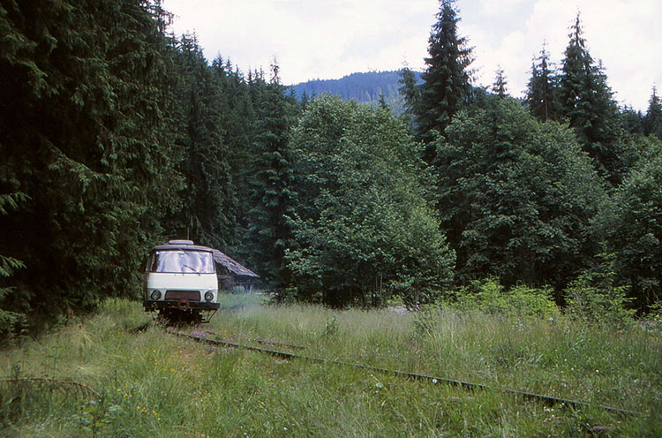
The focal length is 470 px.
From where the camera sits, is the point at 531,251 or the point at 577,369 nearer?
the point at 577,369

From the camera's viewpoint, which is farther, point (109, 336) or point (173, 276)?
point (173, 276)

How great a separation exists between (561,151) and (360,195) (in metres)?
11.9

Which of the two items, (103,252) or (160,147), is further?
(160,147)

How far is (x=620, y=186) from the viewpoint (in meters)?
24.6

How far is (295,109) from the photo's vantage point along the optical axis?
42.3 metres

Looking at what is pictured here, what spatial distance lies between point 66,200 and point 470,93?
100ft

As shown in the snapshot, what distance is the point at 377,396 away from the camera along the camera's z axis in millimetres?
5742

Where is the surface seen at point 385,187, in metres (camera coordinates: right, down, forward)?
(3.14, -1.81, 26.94)

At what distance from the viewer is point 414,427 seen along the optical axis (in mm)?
4785

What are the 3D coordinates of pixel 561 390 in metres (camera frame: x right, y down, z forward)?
(2.69, 2.00, 5.43)

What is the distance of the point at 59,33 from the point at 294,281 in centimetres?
2336

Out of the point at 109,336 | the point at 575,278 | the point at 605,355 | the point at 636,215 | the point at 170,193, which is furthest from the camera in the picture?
the point at 575,278

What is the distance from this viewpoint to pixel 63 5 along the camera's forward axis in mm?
7355

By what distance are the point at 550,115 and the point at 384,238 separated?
72.3 feet

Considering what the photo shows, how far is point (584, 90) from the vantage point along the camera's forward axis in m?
34.8

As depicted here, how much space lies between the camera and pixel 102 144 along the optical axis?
8867 millimetres

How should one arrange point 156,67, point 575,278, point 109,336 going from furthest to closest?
point 575,278
point 156,67
point 109,336

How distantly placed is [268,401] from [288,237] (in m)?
26.1

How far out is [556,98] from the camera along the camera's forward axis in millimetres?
36094

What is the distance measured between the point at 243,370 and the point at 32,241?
183 inches

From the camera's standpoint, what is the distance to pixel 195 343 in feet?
30.7

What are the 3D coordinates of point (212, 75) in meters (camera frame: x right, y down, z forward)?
(-10.41, -12.58, 40.91)
